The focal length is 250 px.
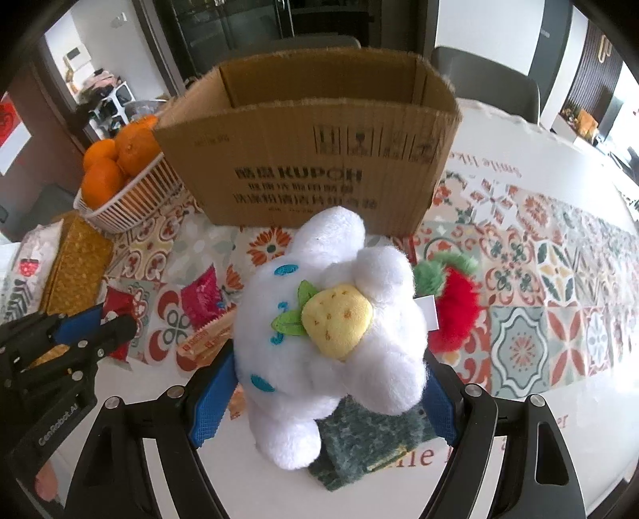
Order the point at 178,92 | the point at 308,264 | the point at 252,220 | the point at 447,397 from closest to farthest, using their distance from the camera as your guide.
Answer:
the point at 447,397
the point at 308,264
the point at 252,220
the point at 178,92

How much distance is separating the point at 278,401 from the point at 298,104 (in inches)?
6.16

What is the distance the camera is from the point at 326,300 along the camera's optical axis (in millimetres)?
87

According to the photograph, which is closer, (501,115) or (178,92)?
(501,115)

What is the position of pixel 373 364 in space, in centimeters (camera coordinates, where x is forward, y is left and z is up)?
(7.2, -1.6, -2.8)

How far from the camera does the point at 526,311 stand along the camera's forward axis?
20.2 cm

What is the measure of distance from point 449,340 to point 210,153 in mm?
232

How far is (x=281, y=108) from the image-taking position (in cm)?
12.5

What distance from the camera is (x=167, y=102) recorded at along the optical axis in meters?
1.047

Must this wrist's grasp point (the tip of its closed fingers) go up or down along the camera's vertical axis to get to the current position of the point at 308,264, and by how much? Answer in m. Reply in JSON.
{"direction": "up", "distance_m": 0.041}

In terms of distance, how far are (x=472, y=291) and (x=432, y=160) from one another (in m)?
0.101

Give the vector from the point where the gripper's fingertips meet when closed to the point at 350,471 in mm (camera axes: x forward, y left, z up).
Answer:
(9, -19, -108)

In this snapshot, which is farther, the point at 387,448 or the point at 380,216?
the point at 380,216

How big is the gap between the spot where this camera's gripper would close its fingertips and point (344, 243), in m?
0.055

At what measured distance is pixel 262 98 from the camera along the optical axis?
23.9cm

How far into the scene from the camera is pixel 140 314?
0.781ft

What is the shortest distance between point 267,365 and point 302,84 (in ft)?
0.932

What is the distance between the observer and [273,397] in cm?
9.1

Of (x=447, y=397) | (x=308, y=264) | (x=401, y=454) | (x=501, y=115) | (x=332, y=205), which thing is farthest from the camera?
(x=501, y=115)

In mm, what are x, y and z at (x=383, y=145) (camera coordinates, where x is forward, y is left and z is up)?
(142, -40, 85)

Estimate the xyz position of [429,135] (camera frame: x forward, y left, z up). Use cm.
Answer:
(12.6, -6.6, 8.8)

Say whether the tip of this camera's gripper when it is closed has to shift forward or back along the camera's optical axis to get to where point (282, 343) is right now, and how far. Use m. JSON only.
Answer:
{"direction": "back", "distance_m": 0.039}

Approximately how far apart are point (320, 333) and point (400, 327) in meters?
0.028

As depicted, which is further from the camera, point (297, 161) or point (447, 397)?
point (297, 161)

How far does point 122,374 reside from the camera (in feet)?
0.682

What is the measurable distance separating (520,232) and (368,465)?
0.316 m

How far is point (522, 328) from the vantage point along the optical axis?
0.643 ft
